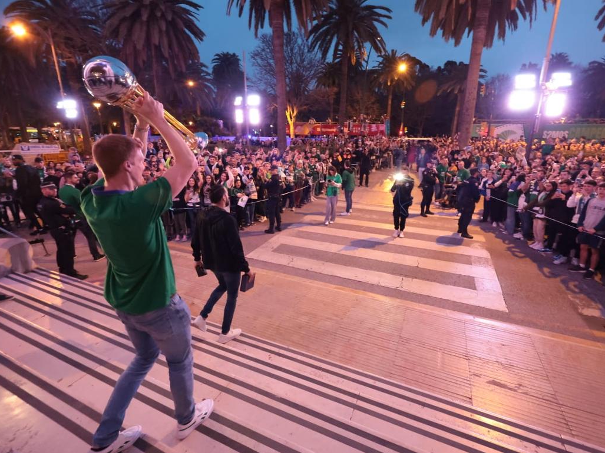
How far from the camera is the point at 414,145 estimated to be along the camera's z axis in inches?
1148

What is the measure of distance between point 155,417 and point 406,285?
5342mm

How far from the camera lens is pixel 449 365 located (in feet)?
14.0

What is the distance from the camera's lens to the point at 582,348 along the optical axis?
4.61 m

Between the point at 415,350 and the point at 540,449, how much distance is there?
181cm

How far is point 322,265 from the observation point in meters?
7.70

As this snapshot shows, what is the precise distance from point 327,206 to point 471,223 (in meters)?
5.33

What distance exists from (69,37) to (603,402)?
34.5 metres

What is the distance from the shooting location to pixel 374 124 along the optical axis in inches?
1511

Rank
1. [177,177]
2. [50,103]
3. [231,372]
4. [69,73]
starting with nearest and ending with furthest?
[177,177], [231,372], [69,73], [50,103]

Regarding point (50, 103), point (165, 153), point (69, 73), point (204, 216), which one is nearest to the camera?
point (204, 216)

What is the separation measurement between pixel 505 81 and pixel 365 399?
84.2 m

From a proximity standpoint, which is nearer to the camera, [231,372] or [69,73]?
[231,372]

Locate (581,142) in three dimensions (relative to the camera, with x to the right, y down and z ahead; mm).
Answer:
(21131, -6348, 23432)

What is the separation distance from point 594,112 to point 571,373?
62224 millimetres

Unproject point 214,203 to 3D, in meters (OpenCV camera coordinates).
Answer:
(-1.12, -0.30, 4.14)

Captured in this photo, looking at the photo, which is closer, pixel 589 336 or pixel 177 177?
pixel 177 177

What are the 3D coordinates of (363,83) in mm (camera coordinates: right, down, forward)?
(8694, -20400, 45185)

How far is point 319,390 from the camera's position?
10.6 feet

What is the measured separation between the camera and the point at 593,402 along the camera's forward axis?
3.63m

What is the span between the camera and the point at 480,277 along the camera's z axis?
7111 mm

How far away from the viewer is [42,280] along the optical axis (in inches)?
210

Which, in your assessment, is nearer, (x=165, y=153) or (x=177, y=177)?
(x=177, y=177)
